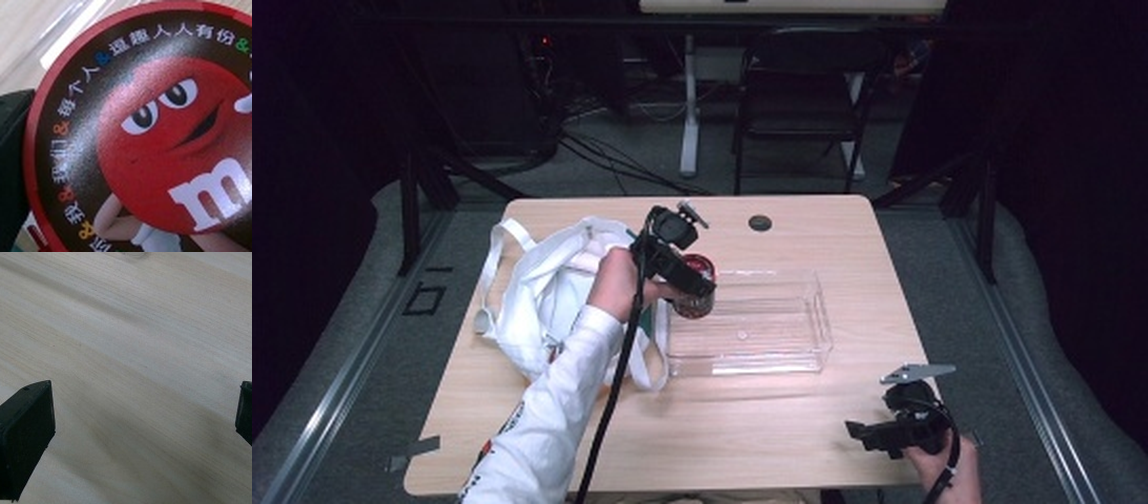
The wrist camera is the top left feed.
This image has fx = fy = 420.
Query: Which object has the greater depth, the round red-lidded candy tin at x=183, y=156 or the surface at x=49, y=2?
a) the round red-lidded candy tin at x=183, y=156
b) the surface at x=49, y=2
Result: b
Query: What's the depth to the surface at x=145, y=56?
a) 77 millimeters
b) 52 millimeters
Result: a
Query: Relative to the camera, is the surface at x=106, y=239 nearer than the surface at x=33, y=70?
a) Yes
b) No
Result: a
Query: How far is the round red-lidded candy tin at x=183, y=156 to the surface at x=49, y=2?
a) 249 millimeters
b) 170 millimeters
Result: a
Query: Compute the depth of the surface at x=220, y=148 in camera coordinates.
a) 154 millimeters
b) 36 millimeters
c) 321 millimeters
d) 74 millimeters
Result: d
Query: Estimate the real-world distance between the surface at x=145, y=56 and the surface at x=220, y=148.
a) 22 millimeters
b) 45 millimeters
c) 94 millimeters
Result: a
Query: Depth of the surface at x=241, y=225 from the viewer?
a) 44 millimeters
b) 122 millimeters
c) 73 millimeters
Result: c
Query: How far from the camera would you say the surface at x=239, y=139 is?
a) 74 millimeters
b) 24 millimeters
c) 131 millimeters
d) 42 millimeters
Result: a
